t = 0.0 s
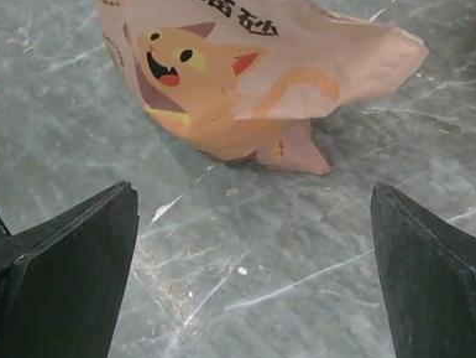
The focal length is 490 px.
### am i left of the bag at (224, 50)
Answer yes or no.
no

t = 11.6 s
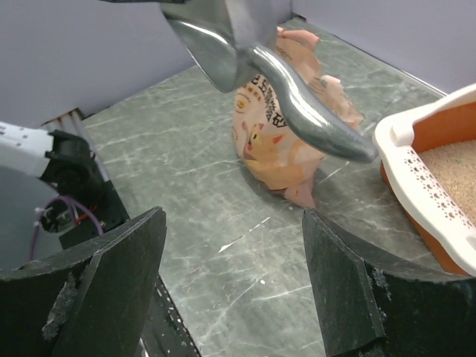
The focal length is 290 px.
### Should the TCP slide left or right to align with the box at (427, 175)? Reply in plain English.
Hmm, right.

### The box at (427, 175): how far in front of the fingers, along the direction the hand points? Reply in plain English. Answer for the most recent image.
Something like 19.6 cm.

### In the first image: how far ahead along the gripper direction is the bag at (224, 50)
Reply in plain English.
That'd be 16.9 cm.

